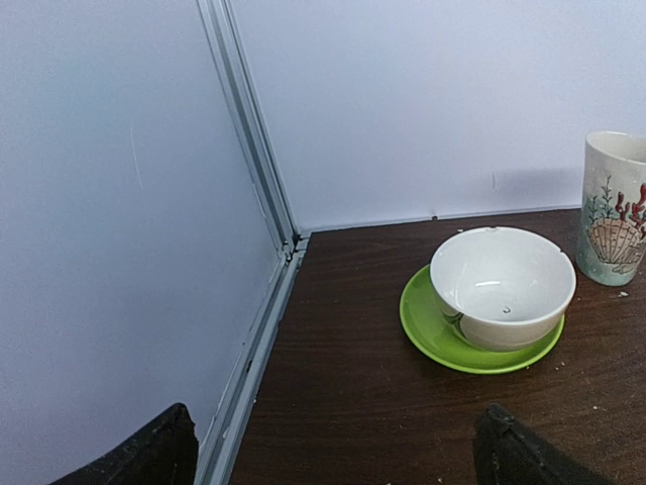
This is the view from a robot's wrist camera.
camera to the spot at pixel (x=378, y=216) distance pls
The z-distance from the camera to the spot at pixel (x=378, y=216) is 19.5 inches.
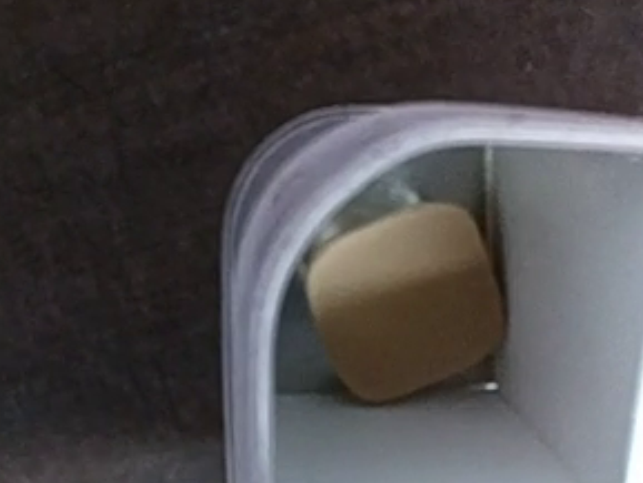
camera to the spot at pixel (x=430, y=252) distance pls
The z-distance from the camera to the spot at pixel (x=430, y=252) is 4.1 inches.
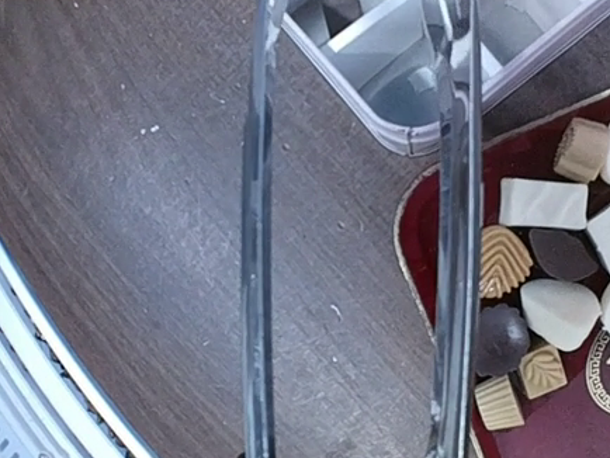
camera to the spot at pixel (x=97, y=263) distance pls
The z-distance from the camera to the spot at pixel (x=97, y=263) is 9.4 inches.
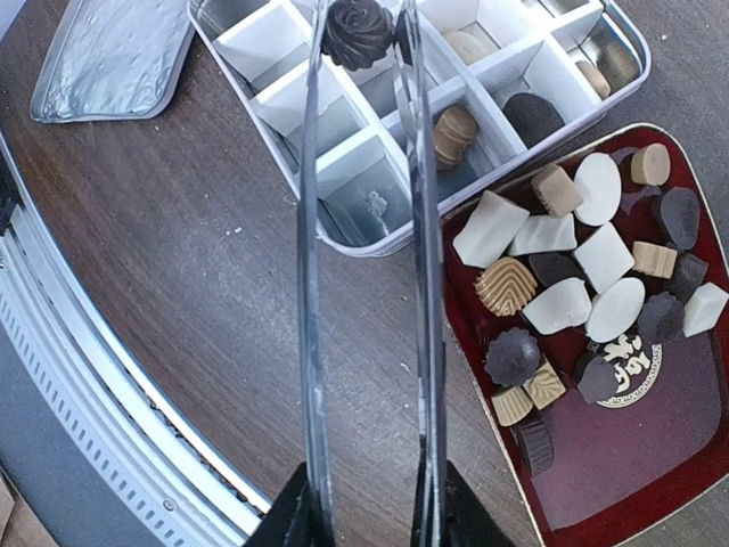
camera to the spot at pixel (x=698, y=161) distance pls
The z-distance from the camera to the spot at pixel (x=698, y=161) is 6.9 inches.
